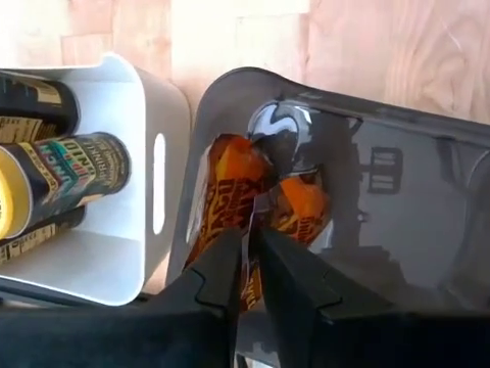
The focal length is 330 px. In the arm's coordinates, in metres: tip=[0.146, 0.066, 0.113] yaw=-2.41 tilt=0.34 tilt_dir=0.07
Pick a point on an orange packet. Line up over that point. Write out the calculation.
Orange packet: pixel (231, 199)
Where the gripper would land: (282, 190)
Gap right in the picture ≈ -0.013 m
Gap up in the picture ≈ 0.009 m (as if seen from straight overhead; perspective puts the point's pixel below the landing spot)
Picture right, in the arm's axes = (cos(yaw), sin(yaw)) = (cos(-2.41), sin(-2.41)) = (-0.744, -0.668)
Picture up, in the arm's axes = (-sin(yaw), cos(yaw)) = (0.668, -0.744)
Move = gap right × picture right + gap up × picture up = -0.013 × (-0.744, -0.668) + 0.009 × (0.668, -0.744) = (0.016, 0.002) m
Goal = tip + move = (0.146, 0.066) + (0.016, 0.002) = (0.162, 0.068) m
Length of the move = √(0.016² + 0.002²) = 0.016 m
Lined up before moving (within 0.02 m)? 0.016 < 0.02, so yes
